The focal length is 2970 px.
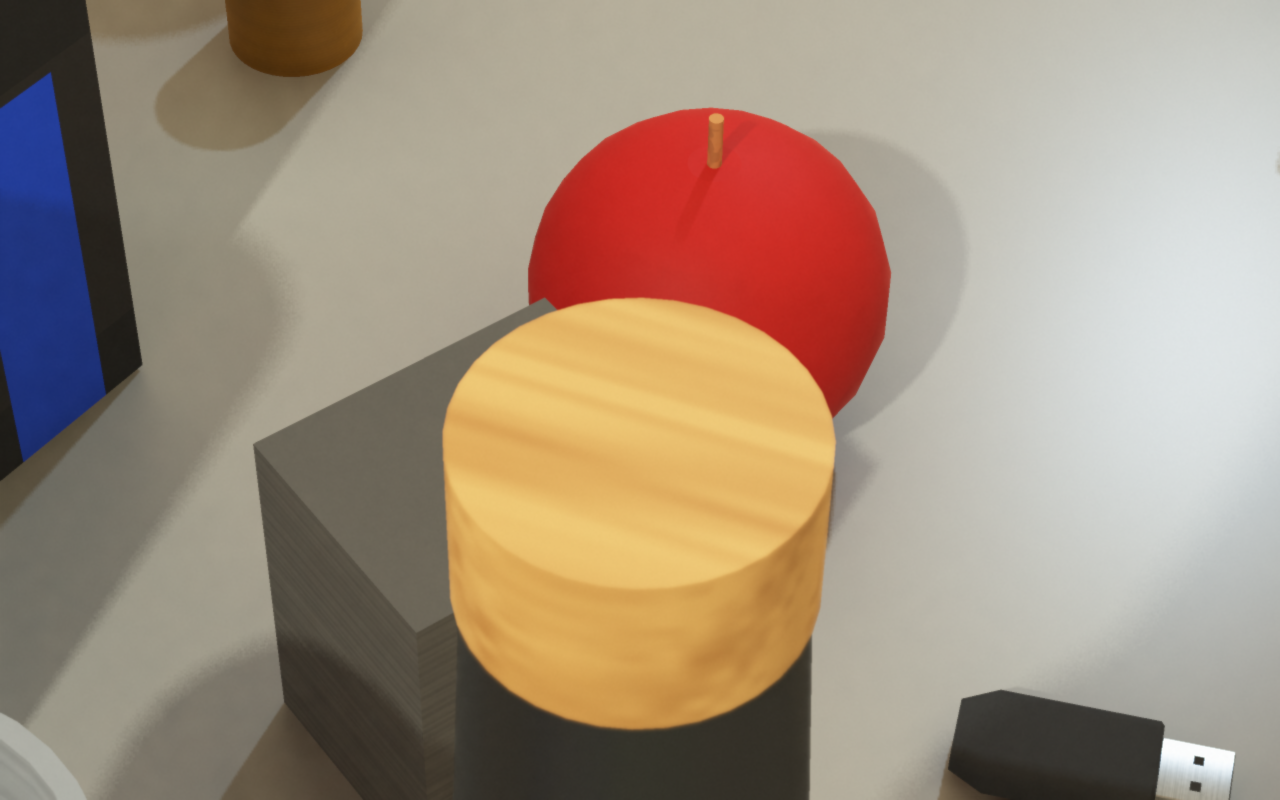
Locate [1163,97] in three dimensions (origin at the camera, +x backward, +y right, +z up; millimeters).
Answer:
(-605, 107, 62)

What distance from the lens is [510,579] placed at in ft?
0.725

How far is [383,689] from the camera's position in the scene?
0.449m

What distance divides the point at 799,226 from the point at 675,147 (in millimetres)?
26

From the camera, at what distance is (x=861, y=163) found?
0.590 meters

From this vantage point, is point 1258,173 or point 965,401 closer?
point 965,401

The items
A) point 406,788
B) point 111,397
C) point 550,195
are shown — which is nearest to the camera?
point 406,788

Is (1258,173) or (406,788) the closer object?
(406,788)

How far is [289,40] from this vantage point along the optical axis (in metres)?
0.598

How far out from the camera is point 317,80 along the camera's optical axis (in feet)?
1.983

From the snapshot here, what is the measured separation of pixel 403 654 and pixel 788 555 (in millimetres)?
219

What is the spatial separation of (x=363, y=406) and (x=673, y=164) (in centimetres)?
7.9

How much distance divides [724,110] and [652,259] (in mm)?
39

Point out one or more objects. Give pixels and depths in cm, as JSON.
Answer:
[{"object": "USB stick", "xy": [1078, 753], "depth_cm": 48.1}]

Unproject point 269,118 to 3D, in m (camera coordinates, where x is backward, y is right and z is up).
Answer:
(-0.596, -0.074, 0.057)

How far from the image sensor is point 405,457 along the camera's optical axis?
44.8 cm

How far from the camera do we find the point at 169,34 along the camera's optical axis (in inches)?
24.16

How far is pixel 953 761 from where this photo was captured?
48.3 centimetres
